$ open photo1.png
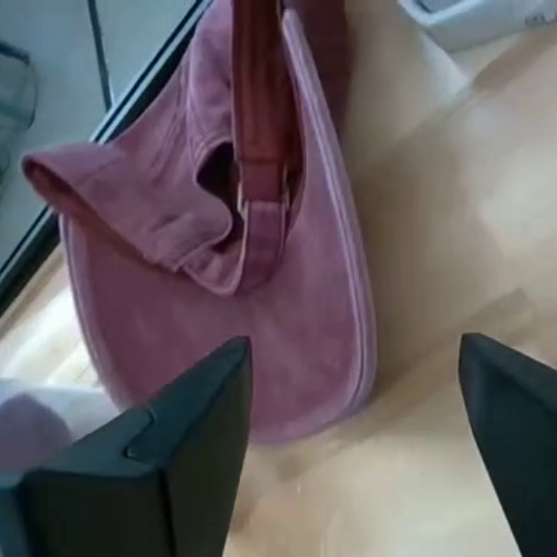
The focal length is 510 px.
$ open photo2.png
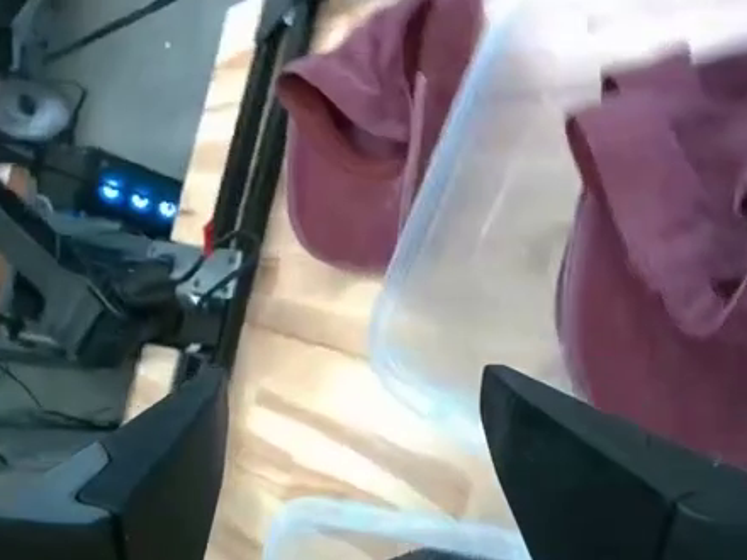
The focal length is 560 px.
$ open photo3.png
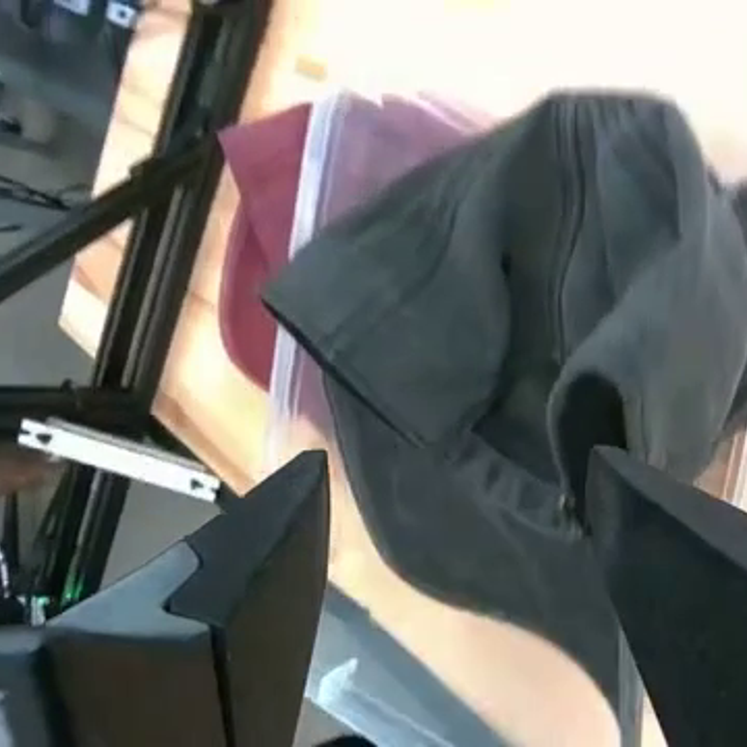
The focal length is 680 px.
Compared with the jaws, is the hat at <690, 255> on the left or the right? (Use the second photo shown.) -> Right, judging by the image.
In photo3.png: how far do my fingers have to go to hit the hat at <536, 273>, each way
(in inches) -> About 1.4 inches to the right, 0.1 inches up and 5.7 inches forward.
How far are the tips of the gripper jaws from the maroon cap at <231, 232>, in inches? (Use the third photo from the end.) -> About 5.6 inches.
